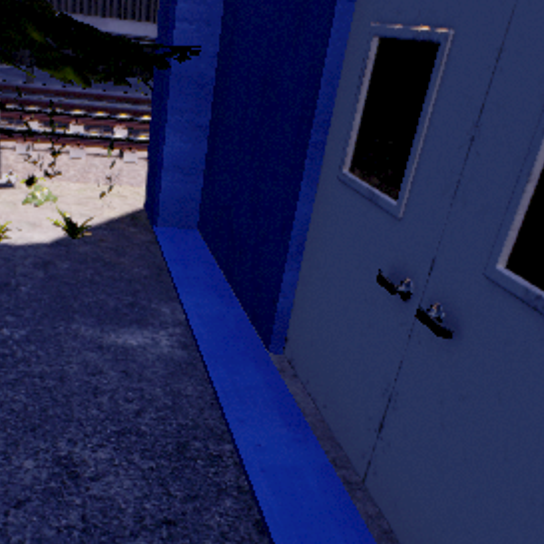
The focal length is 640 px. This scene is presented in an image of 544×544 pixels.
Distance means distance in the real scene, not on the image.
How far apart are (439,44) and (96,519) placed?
262 centimetres

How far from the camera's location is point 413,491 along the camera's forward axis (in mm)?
2897

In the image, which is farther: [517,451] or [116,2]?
[116,2]

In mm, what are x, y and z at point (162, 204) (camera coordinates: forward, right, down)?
(7142, -1225, -696)

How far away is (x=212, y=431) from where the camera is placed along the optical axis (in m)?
3.66

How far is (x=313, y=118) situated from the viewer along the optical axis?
4173mm

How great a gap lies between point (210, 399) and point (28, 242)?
3.23 m

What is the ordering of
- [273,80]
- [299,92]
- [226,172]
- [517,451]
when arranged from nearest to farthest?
[517,451] < [299,92] < [273,80] < [226,172]

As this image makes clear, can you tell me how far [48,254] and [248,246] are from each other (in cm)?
204

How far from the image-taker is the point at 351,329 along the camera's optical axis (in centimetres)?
366

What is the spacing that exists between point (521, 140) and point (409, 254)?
0.77 meters

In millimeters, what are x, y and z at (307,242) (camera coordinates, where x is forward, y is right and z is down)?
(4402, 212, -162)

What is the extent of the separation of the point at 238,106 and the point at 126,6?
8.46 m

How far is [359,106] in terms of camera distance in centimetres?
383

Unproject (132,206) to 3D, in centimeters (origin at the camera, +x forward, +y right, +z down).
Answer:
(804, -176, -77)

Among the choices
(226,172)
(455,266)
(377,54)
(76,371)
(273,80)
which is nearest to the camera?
(455,266)

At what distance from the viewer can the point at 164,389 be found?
4.01m

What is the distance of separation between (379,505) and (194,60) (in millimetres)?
4992

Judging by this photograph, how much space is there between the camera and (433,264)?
2.97 m

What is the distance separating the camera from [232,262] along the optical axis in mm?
5803

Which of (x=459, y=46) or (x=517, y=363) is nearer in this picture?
(x=517, y=363)

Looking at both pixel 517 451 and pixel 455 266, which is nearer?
pixel 517 451

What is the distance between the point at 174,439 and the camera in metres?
3.51
